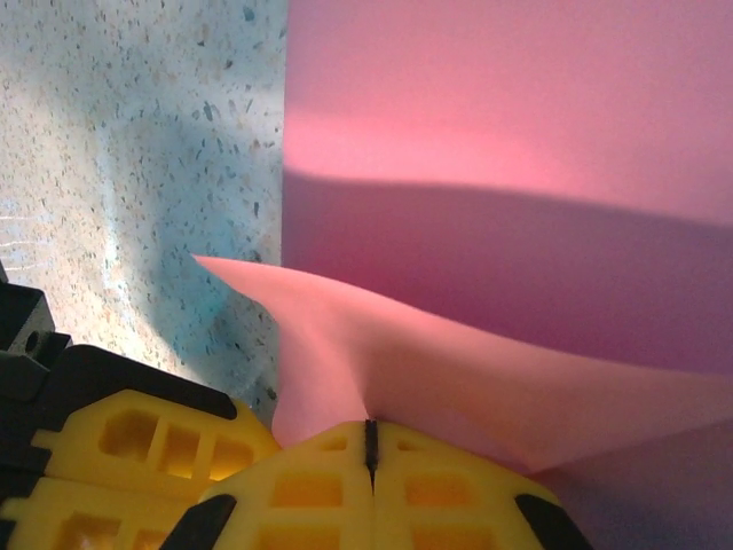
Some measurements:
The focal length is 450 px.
<question>please estimate depth for the spot at pixel (126, 46)
Give it in centimeters. Round it. Spell it out.</question>
<answer>Thirteen centimetres</answer>
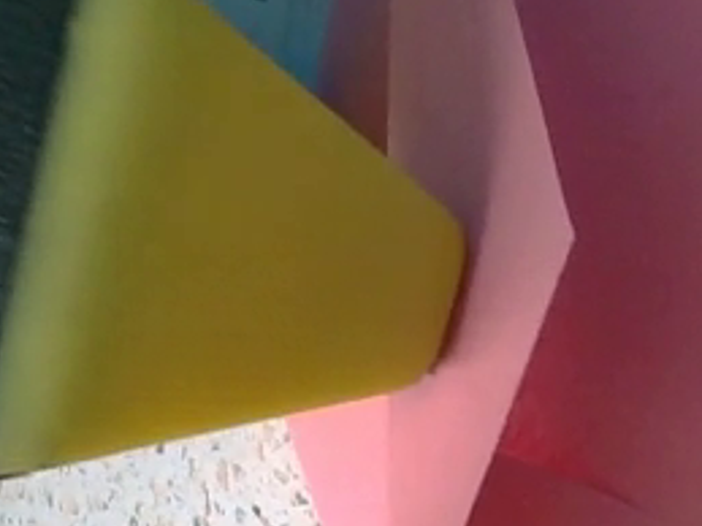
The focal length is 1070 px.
<question>please estimate depth for the spot at pixel (678, 90)
Give it in centimeters. Round it. Spell it out.</question>
<answer>Eleven centimetres</answer>
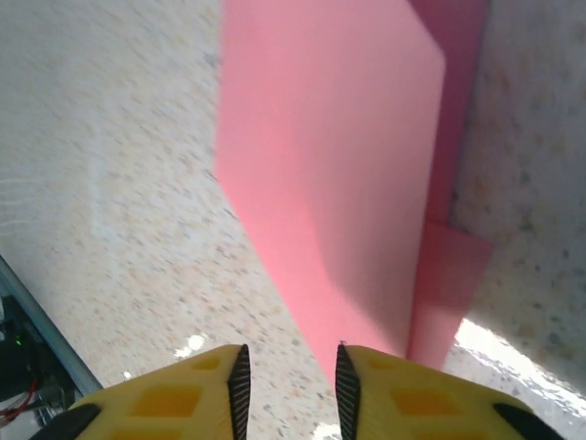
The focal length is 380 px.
<question>please estimate depth for the spot at pixel (354, 398)
Give it in centimeters. Round it. Spell it out.</question>
<answer>Eight centimetres</answer>
